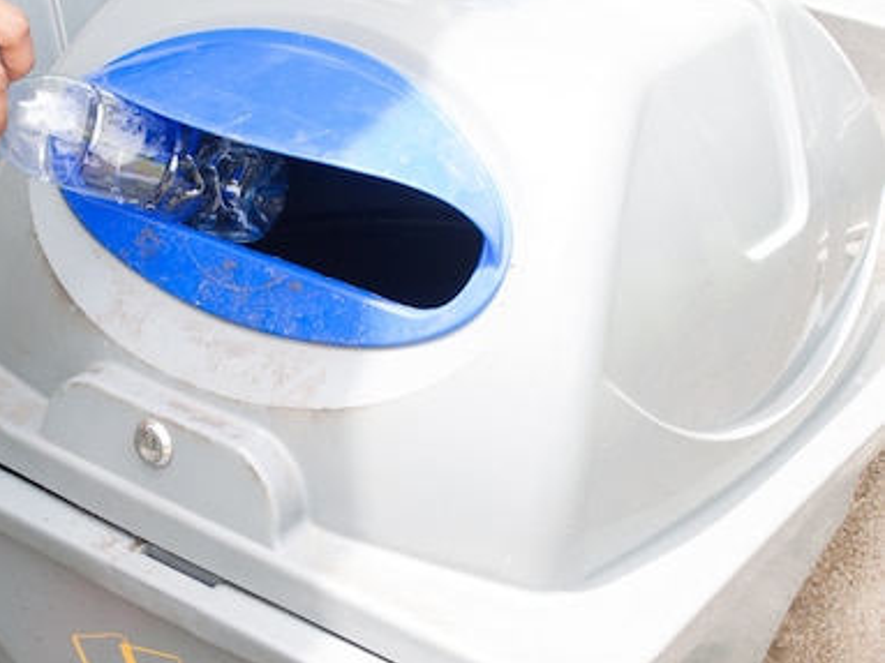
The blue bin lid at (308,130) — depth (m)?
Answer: 1.51
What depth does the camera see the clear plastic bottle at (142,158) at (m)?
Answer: 1.65
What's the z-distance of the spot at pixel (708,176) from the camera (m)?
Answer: 1.51
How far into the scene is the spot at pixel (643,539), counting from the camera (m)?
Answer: 1.51
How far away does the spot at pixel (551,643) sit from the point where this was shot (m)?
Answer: 1.43
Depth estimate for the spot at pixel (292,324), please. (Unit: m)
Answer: 1.53
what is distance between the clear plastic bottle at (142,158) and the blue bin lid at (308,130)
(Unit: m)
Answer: 0.18
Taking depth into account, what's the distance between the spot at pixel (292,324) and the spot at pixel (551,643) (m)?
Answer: 0.27
